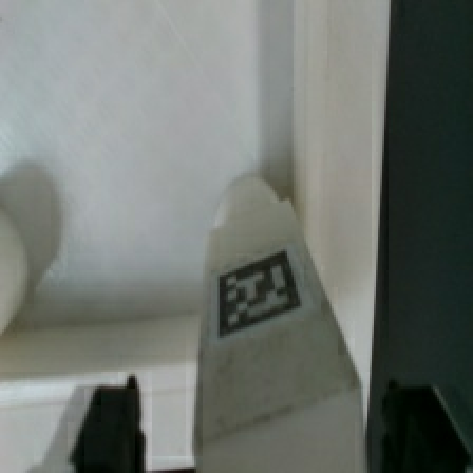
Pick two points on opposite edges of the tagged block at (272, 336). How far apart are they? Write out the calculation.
Actual size ≈ 3.2 cm
Edge pixels: (201, 336), (341, 336)
Size in the image = 341 - 201 = 140 px
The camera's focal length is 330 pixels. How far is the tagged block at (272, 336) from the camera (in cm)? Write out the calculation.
Depth = focal length · actual size / size in the image = 330 · 3.2 / 140 = 7.5 cm
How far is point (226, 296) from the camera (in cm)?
8.9
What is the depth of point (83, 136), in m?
0.140
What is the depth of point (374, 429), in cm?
17.1
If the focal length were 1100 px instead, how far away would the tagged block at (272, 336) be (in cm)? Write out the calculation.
Depth = focal length · actual size / size in the image = 1100 · 3.2 / 140 = 25.1 cm
